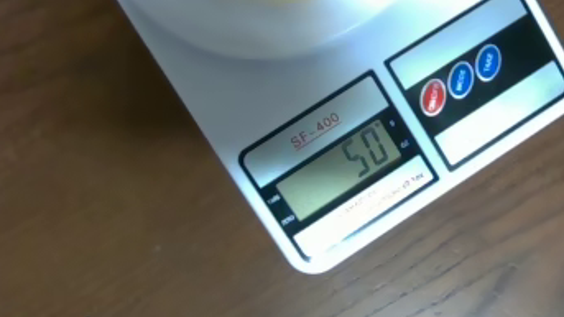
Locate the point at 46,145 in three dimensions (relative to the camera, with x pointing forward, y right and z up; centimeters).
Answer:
(25.2, -10.1, 0.6)

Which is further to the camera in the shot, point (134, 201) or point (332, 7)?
point (134, 201)

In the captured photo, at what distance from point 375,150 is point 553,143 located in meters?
0.088

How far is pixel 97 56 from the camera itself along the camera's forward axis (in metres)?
0.253

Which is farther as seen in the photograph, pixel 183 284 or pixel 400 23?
pixel 183 284

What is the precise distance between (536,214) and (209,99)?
6.09 inches

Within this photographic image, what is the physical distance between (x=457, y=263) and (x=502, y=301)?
0.027 metres

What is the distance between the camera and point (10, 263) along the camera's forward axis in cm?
25.0

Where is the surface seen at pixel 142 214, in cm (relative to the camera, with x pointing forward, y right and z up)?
(24.7, -6.0, -2.5)

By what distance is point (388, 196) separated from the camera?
8.78 inches

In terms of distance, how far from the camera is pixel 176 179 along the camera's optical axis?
0.809ft

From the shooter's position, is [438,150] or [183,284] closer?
[438,150]

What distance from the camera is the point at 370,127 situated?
8.73 inches

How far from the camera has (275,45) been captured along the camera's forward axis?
214 millimetres

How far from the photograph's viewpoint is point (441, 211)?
23.6cm

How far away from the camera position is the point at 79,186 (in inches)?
9.83

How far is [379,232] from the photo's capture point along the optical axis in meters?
0.224

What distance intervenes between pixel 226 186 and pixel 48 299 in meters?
0.091

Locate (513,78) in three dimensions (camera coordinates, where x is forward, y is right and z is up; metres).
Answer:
(0.220, 0.100, 0.035)

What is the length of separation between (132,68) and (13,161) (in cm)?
6.5

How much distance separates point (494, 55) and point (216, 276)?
6.12 inches
